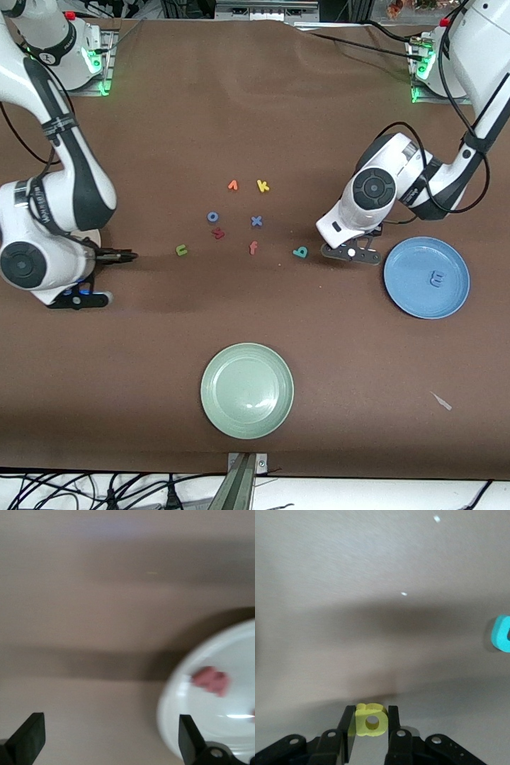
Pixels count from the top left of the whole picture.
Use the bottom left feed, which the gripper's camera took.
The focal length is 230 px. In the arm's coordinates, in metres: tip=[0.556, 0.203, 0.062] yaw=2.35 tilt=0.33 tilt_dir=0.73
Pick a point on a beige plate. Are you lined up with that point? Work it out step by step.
Beige plate: at (209, 715)
Spot straight below the gripper: (118, 666)
Error right in the picture ~ 0.098 m
Error up in the picture ~ -0.059 m
Picture right, in the arm's axes = (cos(yaw), sin(yaw)) = (cos(2.35), sin(2.35)) = (-0.703, 0.711)
Picture up, in the arm's axes = (-sin(yaw), cos(yaw)) = (-0.711, -0.703)
Move = error right * picture right + error up * picture up = 0.098 * (-0.703, 0.711) + (-0.059) * (-0.711, -0.703) = (-0.027, 0.111) m
Target = tip + move = (0.556, 0.203) + (-0.027, 0.111) = (0.529, 0.314) m
Distance to move = sqrt((-0.027)**2 + 0.111**2) = 0.114 m
Lined up (within 0.02 m)? 0.114 >= 0.02, so no
